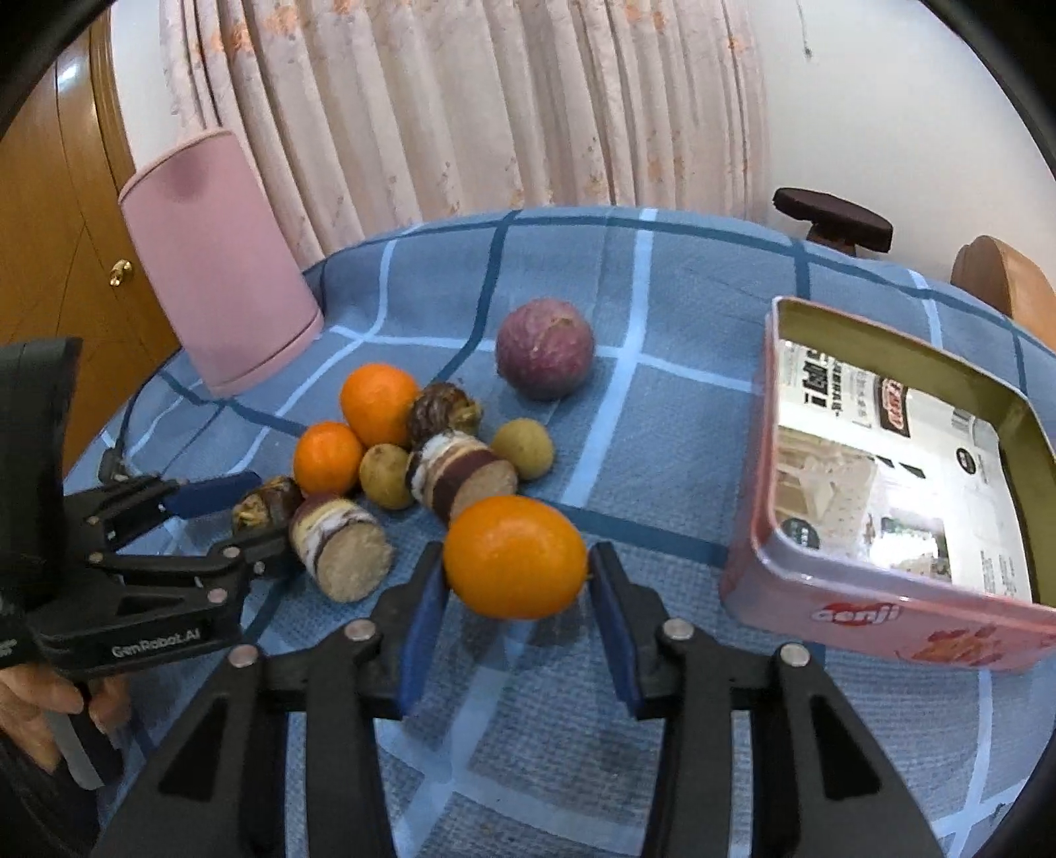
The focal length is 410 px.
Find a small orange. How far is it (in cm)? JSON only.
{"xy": [515, 558], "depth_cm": 10.0}
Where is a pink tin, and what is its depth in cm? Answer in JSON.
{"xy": [786, 588], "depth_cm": 8.8}
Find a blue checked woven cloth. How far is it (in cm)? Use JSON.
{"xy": [519, 755], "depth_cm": 9.6}
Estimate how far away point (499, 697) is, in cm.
11.0
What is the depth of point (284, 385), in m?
0.28
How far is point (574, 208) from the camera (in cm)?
25.9
